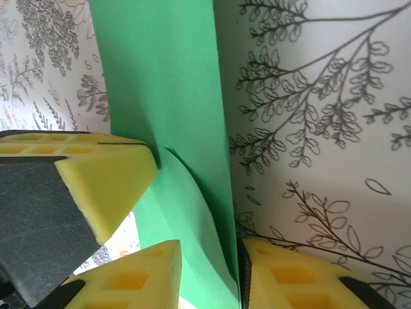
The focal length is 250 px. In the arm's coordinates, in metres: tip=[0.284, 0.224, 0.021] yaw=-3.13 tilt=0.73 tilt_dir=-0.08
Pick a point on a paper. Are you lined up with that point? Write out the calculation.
Paper: at (186, 213)
Spot straight below the gripper: (213, 247)
Error right in the picture ≈ -0.017 m
Error up in the picture ≈ 0.007 m
Picture right, in the arm's axes = (cos(yaw), sin(yaw)) = (cos(-3.13), sin(-3.13)) = (-1.000, -0.012)
Picture up, in the arm's axes = (-sin(yaw), cos(yaw)) = (0.012, -1.000)
Move = error right × picture right + error up × picture up = -0.017 × (-1.000, -0.012) + 0.007 × (0.012, -1.000) = (0.017, -0.007) m
Goal = tip + move = (0.284, 0.224) + (0.017, -0.007) = (0.301, 0.217) m
Length of the move = √(0.017² + (-0.007)²) = 0.018 m
Lined up (within 0.02 m)? 0.018 < 0.02, so yes
